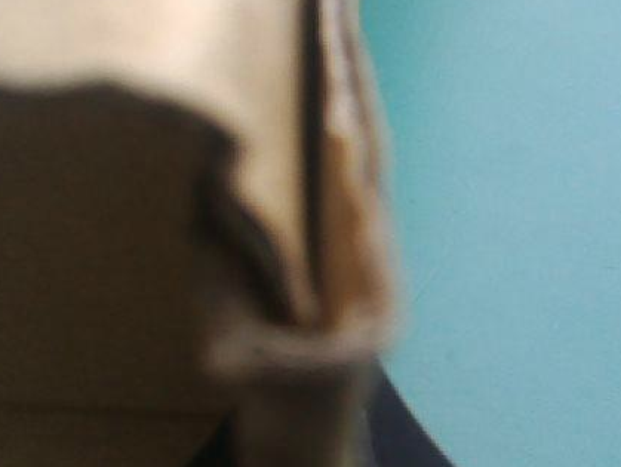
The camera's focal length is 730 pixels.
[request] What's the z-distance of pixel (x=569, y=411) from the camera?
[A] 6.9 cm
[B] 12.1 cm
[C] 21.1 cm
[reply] [C] 21.1 cm
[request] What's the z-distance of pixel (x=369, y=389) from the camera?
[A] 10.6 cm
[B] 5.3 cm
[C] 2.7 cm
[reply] [A] 10.6 cm
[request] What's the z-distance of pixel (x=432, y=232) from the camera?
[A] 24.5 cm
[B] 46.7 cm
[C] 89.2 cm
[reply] [A] 24.5 cm
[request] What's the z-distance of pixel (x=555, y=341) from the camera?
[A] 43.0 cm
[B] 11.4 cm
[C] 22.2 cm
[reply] [C] 22.2 cm
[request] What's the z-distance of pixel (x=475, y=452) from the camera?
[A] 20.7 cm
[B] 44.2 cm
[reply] [A] 20.7 cm
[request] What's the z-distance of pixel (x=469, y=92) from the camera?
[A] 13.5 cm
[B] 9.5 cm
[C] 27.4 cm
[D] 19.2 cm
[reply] [C] 27.4 cm
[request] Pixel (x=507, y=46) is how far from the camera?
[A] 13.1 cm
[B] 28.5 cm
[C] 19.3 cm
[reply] [B] 28.5 cm
